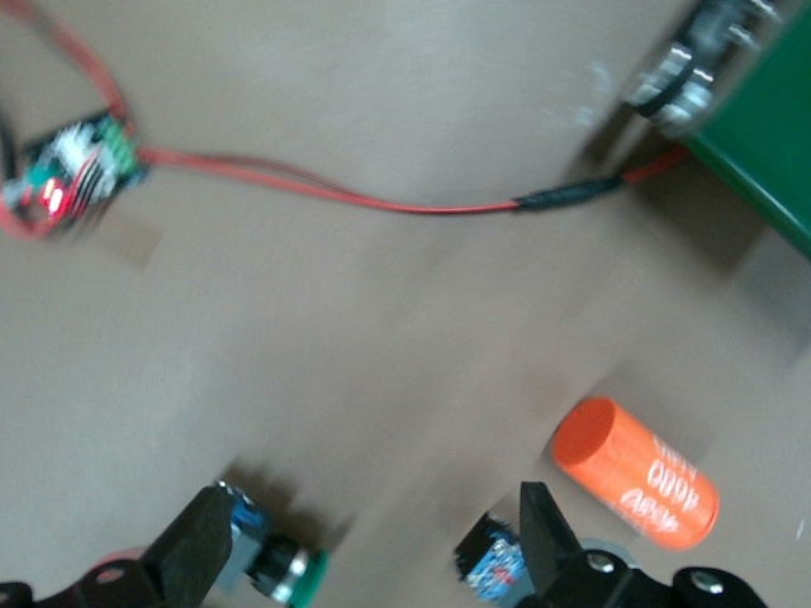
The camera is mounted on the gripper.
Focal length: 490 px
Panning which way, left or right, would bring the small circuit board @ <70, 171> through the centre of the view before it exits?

left

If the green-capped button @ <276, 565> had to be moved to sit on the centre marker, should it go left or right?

right

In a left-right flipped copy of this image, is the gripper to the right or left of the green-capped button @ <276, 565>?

left

